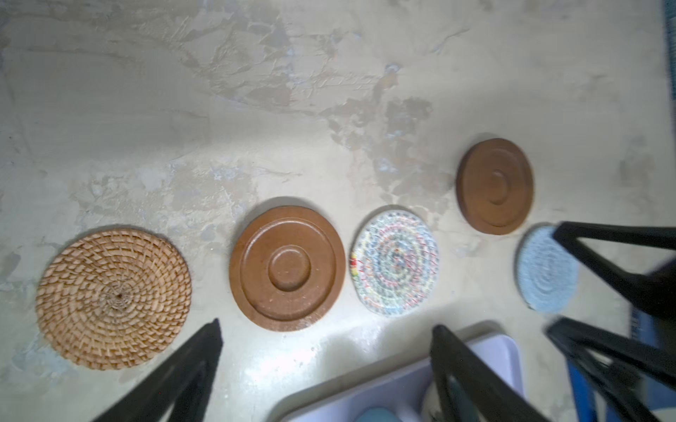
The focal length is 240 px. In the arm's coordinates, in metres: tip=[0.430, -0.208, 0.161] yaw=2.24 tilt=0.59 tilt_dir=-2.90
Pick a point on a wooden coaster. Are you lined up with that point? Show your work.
Wooden coaster: at (286, 268)
Spot straight below the gripper: (290, 271)
Error right in the image ~ -0.003 m
Error up in the image ~ 0.002 m
Image right, in the arm's axes = (cos(yaw), sin(yaw)) = (cos(2.24), sin(2.24)) = (-0.620, 0.784)
Image up, in the arm's axes = (-sin(yaw), cos(yaw)) = (-0.784, -0.620)
Move = error right * image right + error up * image up = -0.003 * (-0.620, 0.784) + 0.002 * (-0.784, -0.620) = (0.000, -0.004) m
Goal = tip + move = (0.430, -0.208) + (0.000, -0.004) = (0.430, -0.212) m
Distance to move = sqrt(0.000**2 + (-0.004)**2) = 0.004 m
Lined up (within 0.02 m)? 0.004 < 0.02, so yes
